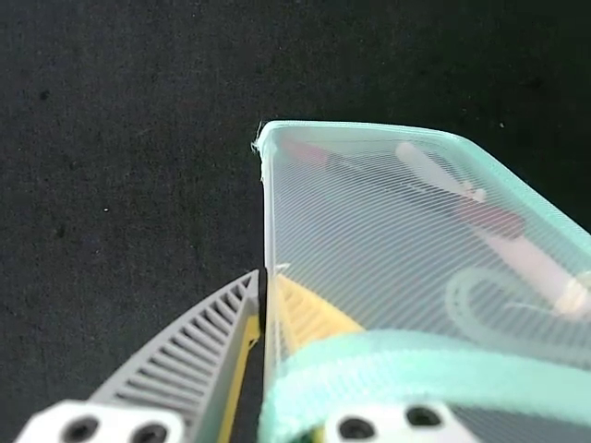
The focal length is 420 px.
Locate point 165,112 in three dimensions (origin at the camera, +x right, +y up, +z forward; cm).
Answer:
(-6.4, 5.5, 22.4)

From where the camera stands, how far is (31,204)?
0.24 metres

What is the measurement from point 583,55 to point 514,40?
3.7cm

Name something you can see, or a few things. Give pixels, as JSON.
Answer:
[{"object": "teal pouch", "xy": [389, 239]}]

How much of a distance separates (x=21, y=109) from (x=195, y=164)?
0.10 meters

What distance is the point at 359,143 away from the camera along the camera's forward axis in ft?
0.69

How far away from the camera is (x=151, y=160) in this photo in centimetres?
23.0

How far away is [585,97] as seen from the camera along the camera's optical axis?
0.718 ft

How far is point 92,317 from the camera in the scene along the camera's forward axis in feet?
0.83

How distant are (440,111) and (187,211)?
0.15m

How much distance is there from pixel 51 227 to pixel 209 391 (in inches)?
7.64

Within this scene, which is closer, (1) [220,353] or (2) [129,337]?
(1) [220,353]

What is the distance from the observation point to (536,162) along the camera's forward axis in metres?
0.23

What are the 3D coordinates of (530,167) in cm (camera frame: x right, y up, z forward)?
(13.2, 2.6, 22.8)

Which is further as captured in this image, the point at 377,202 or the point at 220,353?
the point at 377,202

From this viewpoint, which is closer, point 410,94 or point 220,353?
point 220,353

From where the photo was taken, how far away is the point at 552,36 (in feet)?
0.70

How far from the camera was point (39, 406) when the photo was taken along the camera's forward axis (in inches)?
10.52
